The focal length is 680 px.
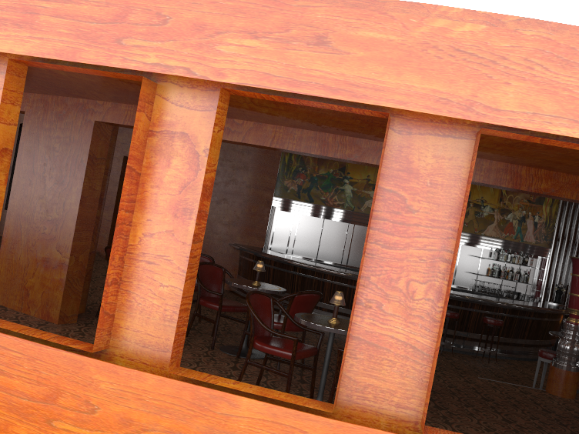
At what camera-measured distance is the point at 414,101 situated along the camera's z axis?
10.3 ft

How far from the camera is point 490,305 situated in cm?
1245

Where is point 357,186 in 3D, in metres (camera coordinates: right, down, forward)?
(1.52, -0.68, 15.24)

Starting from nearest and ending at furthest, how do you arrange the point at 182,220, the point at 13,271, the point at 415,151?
the point at 415,151 < the point at 182,220 < the point at 13,271

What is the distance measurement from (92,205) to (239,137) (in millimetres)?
1829

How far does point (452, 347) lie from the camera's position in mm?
11779

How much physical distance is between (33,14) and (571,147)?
2809 millimetres

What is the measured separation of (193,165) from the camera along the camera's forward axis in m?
3.56

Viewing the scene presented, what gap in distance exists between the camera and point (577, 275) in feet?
26.0

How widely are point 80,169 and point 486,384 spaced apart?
16.5 ft

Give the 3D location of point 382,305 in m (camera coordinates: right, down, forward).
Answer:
(0.46, 0.44, 3.34)

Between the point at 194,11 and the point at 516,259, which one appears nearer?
the point at 194,11

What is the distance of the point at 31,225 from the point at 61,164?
0.73 m

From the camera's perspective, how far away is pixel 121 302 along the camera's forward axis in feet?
11.9

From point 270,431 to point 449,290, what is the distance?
1070mm

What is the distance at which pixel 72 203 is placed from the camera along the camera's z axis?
678cm

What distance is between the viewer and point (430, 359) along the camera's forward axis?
330cm

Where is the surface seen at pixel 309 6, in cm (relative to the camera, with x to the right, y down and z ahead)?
(9, -99, 324)

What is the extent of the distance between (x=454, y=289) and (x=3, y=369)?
12.5 meters

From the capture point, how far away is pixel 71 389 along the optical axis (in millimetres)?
3451

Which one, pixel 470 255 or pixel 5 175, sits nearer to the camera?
pixel 5 175

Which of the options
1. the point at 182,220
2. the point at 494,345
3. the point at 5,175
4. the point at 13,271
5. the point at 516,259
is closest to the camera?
the point at 182,220

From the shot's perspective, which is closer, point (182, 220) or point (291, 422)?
point (291, 422)
